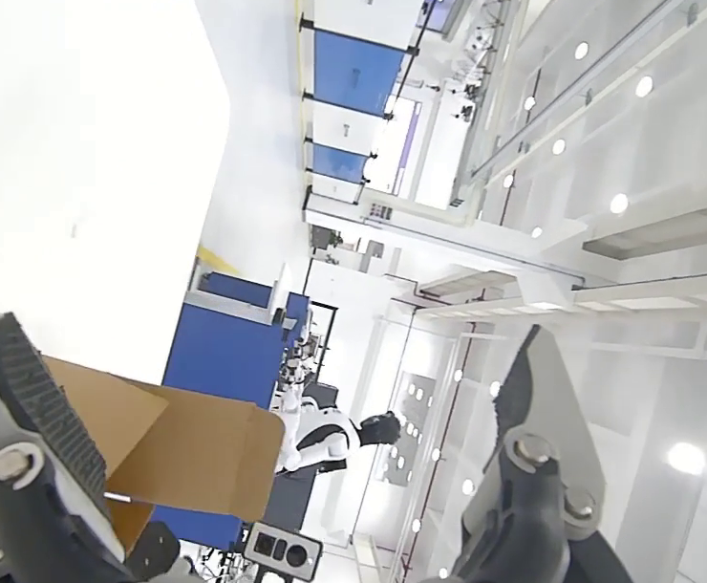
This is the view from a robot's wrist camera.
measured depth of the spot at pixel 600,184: 5.915 m
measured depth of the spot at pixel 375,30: 4.042 m
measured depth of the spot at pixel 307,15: 4.088 m
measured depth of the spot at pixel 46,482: 0.067 m
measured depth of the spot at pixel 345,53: 4.391 m
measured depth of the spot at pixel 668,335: 5.733 m
